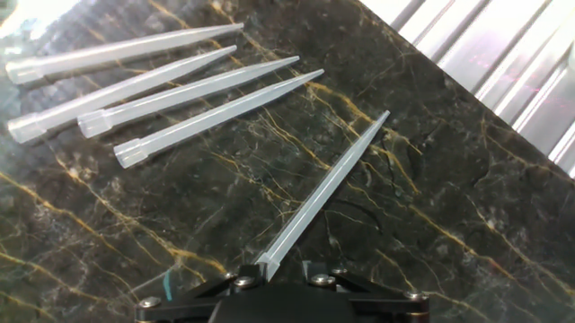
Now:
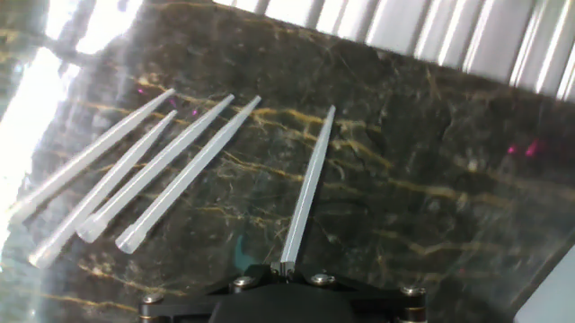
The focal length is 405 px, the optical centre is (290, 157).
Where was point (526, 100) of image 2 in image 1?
[559, 181]
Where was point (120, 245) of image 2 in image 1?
[116, 154]
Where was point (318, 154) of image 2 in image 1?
[354, 152]
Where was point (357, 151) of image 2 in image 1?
[391, 164]
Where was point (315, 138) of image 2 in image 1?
[358, 135]
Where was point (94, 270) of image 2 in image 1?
[71, 171]
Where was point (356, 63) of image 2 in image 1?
[423, 81]
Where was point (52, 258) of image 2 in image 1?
[32, 139]
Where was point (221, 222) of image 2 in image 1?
[230, 178]
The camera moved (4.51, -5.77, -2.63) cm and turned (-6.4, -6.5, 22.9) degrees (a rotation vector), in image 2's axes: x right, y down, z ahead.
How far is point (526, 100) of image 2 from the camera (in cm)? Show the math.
Same point in image 1: (559, 181)
Lens distortion: small
Without the rotation = (559, 181) rotated by (6.4, 6.5, -22.9) degrees = (612, 10)
Shift in y = 10 - 100 = -90 px
Pixels from centre = 10 - 157 = -147 px
Depth = (focal length * move down - pixels from centre * move ahead) / shift = (405 * (-5.77) - (-147) * (-2.63)) / (-90) = (-2336.85 - 386.61) / (-90) = -2723.46 / (-90) = 30.3 cm
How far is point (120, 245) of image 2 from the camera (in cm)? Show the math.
Same point in image 1: (116, 154)
Lens distortion: small
Without the rotation = (116, 154) rotated by (6.4, 6.5, -22.9) degrees = (170, 167)
Shift in y = 167 - 245 = -78 px
Pixels from centre = 167 - 157 = 10 px
Depth = (focal length * move down - pixels from centre * move ahead) / shift = (405 * (-5.77) - 10 * (-2.63)) / (-78) = (-2336.85 - (-26.3)) / (-78) = -2310.55 / (-78) = 29.6 cm
